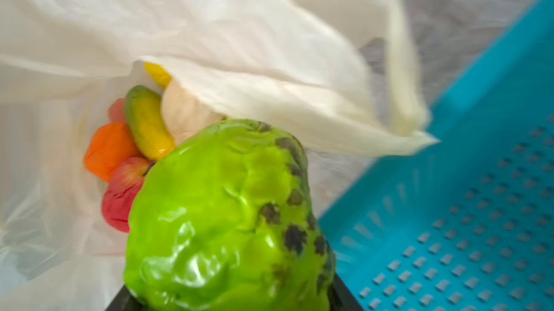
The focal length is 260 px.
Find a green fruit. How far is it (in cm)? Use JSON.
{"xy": [229, 272], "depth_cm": 6.0}
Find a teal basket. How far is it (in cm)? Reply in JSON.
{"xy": [475, 233], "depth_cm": 19.0}
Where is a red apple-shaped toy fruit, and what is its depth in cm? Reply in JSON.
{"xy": [125, 185], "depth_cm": 26.1}
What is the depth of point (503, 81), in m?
0.127
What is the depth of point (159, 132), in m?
0.282
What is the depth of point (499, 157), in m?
0.195
